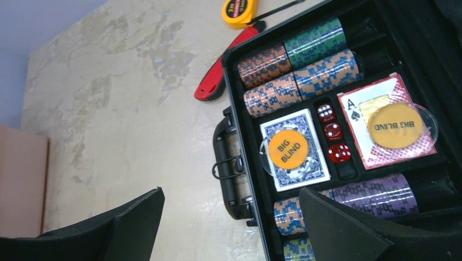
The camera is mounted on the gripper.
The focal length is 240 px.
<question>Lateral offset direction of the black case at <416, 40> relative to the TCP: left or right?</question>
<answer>right</answer>
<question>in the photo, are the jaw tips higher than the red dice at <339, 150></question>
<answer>no</answer>
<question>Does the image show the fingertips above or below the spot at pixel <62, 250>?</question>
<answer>above</answer>
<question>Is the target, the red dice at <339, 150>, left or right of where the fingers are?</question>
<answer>right</answer>
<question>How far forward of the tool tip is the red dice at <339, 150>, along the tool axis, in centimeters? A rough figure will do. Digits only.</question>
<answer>10</answer>
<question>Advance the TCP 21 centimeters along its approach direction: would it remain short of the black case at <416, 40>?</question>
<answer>no</answer>
